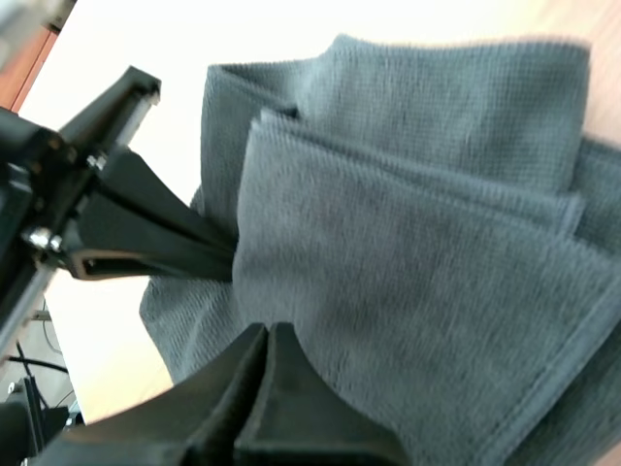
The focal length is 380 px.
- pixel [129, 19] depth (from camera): 35.8 cm
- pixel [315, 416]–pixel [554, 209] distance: 9.8 cm
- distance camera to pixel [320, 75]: 15.7 cm
